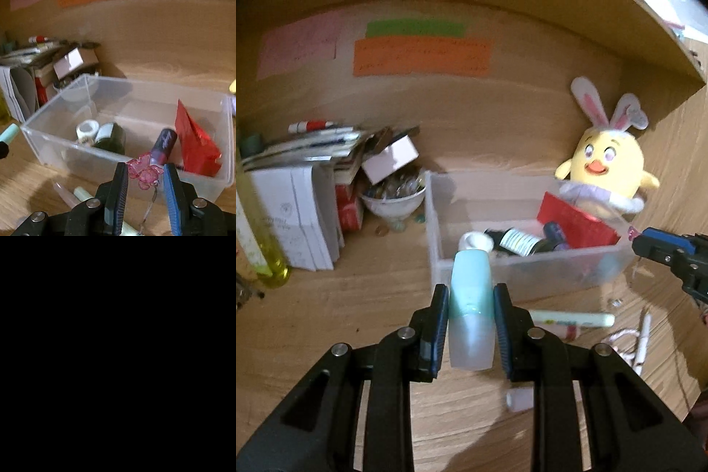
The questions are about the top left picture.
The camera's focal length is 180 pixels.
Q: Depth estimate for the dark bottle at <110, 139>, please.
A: 0.218 meters
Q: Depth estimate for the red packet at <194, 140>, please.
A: 0.204 meters
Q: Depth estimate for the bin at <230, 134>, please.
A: 0.171 meters
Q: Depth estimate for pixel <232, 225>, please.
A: 0.056 meters
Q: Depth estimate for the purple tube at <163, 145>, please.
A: 0.235 meters
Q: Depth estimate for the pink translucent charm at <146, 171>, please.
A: 0.118 meters
